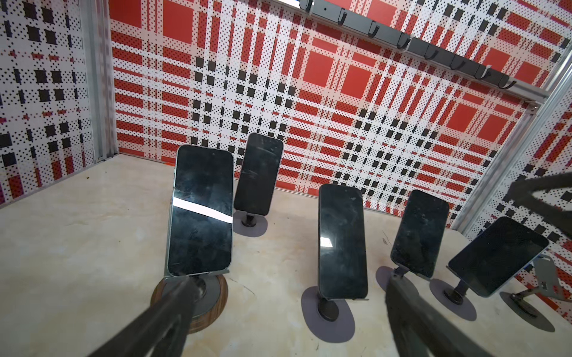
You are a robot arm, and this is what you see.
Vertically in the image, from the black phone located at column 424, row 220 to the phone stand located at column 209, row 303: up or down?
Answer: down
In the camera view, which horizontal direction from the phone stand located at column 209, row 303 is the gripper in?
Answer: right
State whether the phone stand located at column 209, row 303 lies to the right or left of the black phone as seen in the image.
Answer: left
which direction in depth does the black phone travel to get to the phone stand located at column 209, row 303: farther from the camera or closer to it?
Answer: closer
